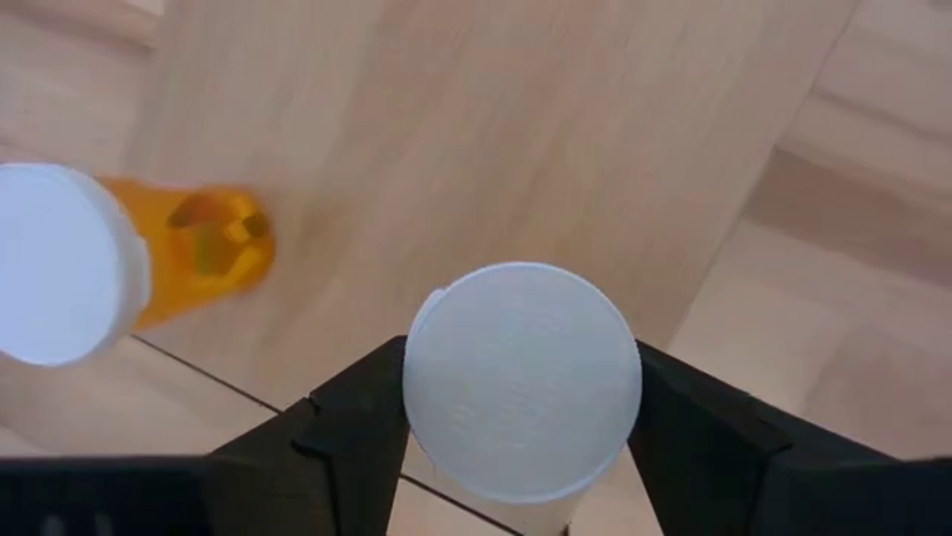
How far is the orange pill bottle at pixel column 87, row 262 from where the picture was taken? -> About 10.3cm.
